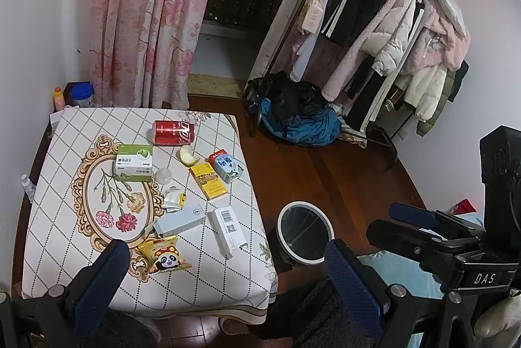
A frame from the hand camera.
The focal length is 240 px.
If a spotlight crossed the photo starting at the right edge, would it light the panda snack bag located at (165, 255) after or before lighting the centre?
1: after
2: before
1: after

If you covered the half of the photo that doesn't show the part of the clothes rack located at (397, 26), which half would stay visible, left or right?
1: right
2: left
1: right

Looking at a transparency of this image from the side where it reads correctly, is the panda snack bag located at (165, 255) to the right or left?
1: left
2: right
1: left

